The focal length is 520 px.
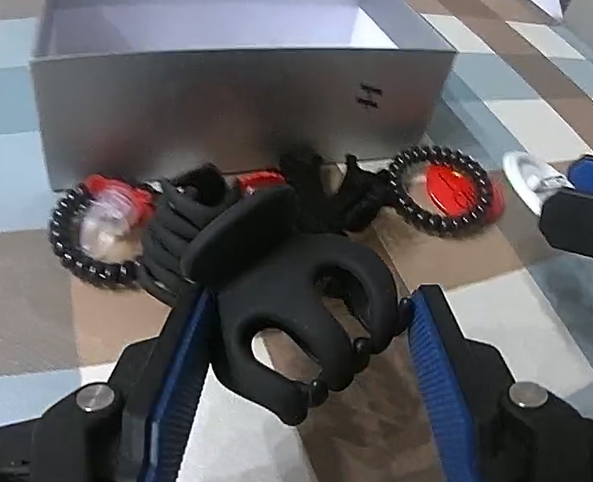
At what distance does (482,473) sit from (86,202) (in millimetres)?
176

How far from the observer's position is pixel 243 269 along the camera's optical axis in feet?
0.391

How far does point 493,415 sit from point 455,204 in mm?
173

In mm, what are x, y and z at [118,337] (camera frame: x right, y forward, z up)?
(-61, 171, -35)

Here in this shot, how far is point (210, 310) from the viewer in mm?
112

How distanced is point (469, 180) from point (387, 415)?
0.131 m

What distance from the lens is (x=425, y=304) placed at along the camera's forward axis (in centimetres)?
11.0

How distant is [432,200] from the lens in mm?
245

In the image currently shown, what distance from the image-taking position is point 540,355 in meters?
0.196

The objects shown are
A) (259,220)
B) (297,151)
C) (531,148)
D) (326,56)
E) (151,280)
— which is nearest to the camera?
(259,220)

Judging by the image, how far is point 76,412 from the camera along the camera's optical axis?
0.077 m

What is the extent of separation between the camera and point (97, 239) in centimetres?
19.5

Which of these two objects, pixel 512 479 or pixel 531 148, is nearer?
pixel 512 479

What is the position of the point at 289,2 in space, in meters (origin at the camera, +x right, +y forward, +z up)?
(-0.005, 0.272, 0.135)

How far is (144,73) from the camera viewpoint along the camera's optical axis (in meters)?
0.180

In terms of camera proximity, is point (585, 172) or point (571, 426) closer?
point (571, 426)

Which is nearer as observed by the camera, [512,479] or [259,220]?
[512,479]

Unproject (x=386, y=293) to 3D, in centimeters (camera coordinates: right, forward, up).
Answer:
(2.0, 11.5, -1.2)

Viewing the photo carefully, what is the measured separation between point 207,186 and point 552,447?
0.130m

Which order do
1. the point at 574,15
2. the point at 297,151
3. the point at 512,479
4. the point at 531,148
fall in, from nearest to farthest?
the point at 512,479, the point at 297,151, the point at 531,148, the point at 574,15

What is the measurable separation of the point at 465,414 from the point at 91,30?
25.6 cm

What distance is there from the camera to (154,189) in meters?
0.206

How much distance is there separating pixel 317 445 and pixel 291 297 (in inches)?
2.80
